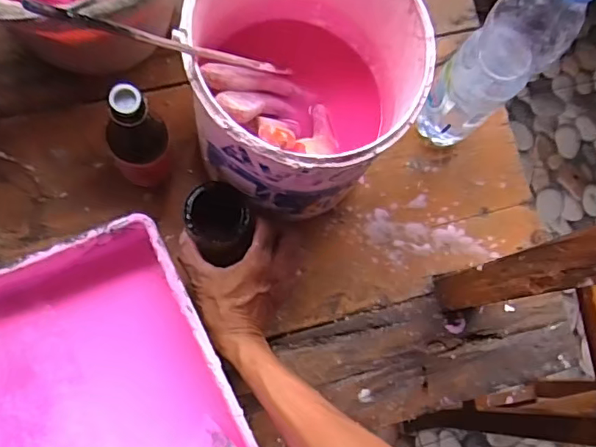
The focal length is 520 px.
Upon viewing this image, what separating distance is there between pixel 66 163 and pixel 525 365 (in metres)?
0.523

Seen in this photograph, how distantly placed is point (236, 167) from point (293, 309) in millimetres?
169

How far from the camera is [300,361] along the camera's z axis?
51.8 centimetres

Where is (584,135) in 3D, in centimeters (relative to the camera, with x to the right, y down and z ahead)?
(79.7, -23.4, 149.8)

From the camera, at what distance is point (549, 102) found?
4.934 feet

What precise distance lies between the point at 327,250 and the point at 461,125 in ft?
0.595

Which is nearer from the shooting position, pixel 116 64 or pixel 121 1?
pixel 121 1

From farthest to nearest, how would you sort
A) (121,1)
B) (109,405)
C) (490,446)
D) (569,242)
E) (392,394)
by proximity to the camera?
1. (490,446)
2. (392,394)
3. (109,405)
4. (121,1)
5. (569,242)

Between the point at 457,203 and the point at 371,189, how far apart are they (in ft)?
0.319

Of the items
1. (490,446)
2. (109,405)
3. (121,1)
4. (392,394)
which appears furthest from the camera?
(490,446)

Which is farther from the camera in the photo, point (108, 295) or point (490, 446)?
point (490, 446)

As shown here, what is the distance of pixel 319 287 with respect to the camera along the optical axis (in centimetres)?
54.3

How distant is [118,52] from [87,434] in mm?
380

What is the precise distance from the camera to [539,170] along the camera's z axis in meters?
1.459

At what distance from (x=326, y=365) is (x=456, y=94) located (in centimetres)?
29.0

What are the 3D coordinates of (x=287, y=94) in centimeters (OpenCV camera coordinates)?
(-0.9, -11.3, 49.5)

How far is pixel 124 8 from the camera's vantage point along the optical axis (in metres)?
0.413

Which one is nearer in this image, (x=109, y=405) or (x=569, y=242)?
(x=569, y=242)

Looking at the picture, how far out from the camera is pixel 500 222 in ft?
1.918

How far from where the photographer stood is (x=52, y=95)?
54.4 centimetres

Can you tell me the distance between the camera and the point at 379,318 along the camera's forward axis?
0.542 metres

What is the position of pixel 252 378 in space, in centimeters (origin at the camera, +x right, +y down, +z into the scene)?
(-3.8, 13.0, 42.2)

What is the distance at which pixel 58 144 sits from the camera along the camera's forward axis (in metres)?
0.536
